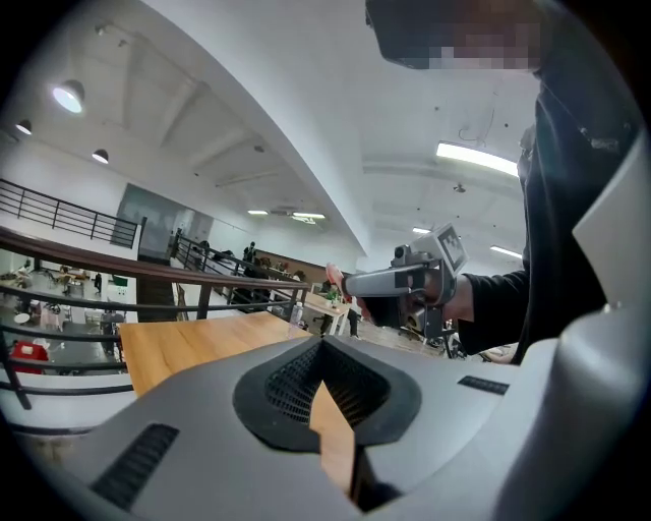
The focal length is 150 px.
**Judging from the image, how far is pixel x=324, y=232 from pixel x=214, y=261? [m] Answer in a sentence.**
The estimated distance from pixel x=214, y=261 to pixel x=324, y=232 is 3.48 m.

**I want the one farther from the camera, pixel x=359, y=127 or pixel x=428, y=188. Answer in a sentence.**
Of pixel x=359, y=127 and pixel x=428, y=188, the more remote from the camera is pixel x=428, y=188.

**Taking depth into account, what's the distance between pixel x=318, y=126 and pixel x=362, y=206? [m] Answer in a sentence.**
The distance from pixel x=318, y=126 to pixel x=362, y=206 is 1.96 m.

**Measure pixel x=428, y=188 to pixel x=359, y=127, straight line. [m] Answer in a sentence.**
The real-world distance between pixel x=428, y=188 and pixel x=359, y=127 is approximately 1.74 m.

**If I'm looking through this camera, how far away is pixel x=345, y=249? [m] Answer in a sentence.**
Judging by eye, pixel x=345, y=249 is 4.89 m from the camera.

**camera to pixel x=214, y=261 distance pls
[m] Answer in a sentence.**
From where the picture was taken, pixel x=214, y=261 is about 2.66 m away.

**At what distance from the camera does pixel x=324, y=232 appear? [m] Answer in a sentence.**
In this image, the depth of pixel x=324, y=232 is roughly 5.17 m.

